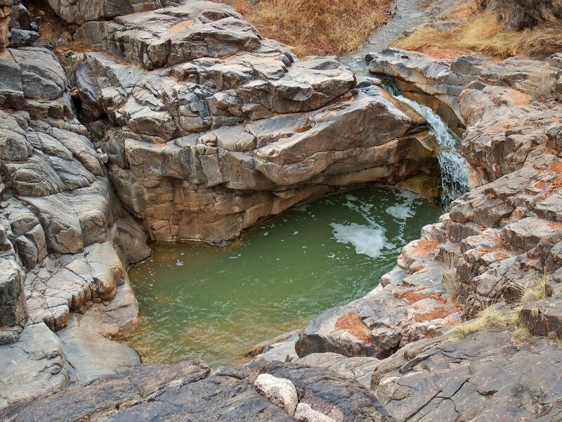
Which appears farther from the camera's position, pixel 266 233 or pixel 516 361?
pixel 266 233

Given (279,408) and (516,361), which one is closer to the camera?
(279,408)

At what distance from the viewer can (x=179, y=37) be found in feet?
53.8

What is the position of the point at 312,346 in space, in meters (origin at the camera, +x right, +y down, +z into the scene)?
(0.55, 2.33, 9.16)

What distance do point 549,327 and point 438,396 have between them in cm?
135

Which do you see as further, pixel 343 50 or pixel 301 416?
pixel 343 50

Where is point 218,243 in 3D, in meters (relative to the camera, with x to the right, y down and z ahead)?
(-1.91, 0.99, 16.17)

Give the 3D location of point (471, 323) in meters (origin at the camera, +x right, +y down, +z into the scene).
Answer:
(2.27, 1.34, 6.36)

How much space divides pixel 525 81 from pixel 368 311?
851 cm

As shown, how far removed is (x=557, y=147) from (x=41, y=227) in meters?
11.3

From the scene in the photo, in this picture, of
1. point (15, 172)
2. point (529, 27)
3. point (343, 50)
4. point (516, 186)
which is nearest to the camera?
point (516, 186)

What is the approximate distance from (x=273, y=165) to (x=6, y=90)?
760 centimetres

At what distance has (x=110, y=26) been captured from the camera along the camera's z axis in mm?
18656

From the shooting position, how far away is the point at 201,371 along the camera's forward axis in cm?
470

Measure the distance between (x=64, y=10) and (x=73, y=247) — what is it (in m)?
10.3

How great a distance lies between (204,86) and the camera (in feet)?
51.3

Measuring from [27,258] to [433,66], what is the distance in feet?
44.1

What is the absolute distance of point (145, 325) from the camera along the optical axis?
41.7 ft

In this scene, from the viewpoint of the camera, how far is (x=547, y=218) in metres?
8.34

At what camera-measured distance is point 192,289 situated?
1413cm

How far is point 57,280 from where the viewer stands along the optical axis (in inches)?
474

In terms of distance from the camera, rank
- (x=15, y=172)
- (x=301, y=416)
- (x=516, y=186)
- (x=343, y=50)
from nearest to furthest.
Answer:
(x=301, y=416) → (x=516, y=186) → (x=15, y=172) → (x=343, y=50)

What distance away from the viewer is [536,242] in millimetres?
7902
